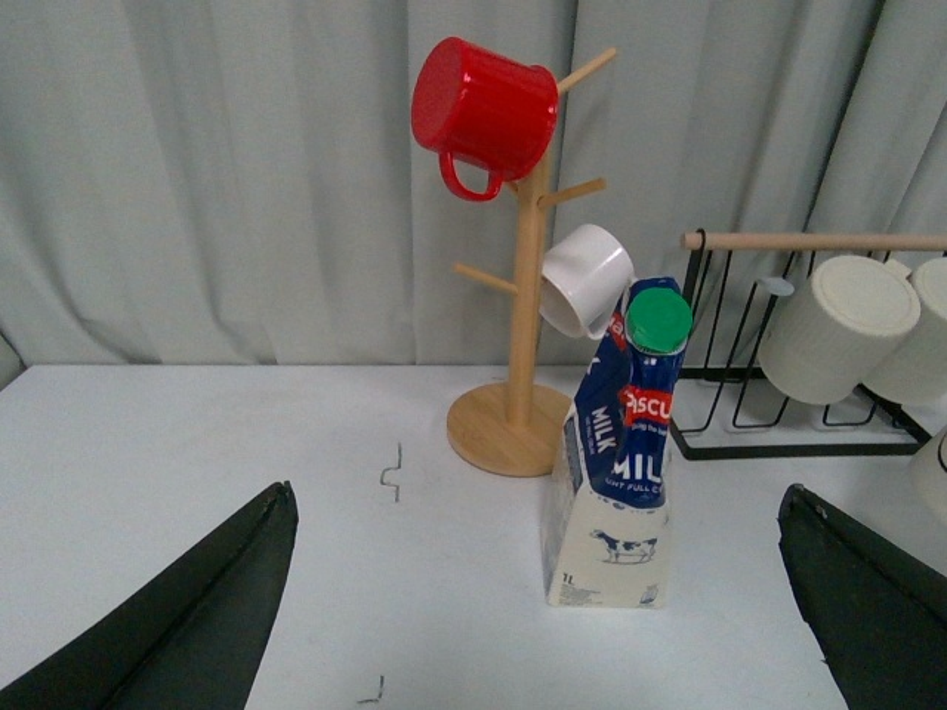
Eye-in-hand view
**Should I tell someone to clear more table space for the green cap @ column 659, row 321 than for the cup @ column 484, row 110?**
no

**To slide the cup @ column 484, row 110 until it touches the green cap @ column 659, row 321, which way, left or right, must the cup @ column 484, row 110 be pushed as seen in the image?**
right

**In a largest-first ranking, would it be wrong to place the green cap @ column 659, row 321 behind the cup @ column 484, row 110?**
no

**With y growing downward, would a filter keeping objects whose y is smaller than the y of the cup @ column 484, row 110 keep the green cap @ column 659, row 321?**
no

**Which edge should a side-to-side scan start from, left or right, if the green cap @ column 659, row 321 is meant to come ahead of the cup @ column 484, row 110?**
right

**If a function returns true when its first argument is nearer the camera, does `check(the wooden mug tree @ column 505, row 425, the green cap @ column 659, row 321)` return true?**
no

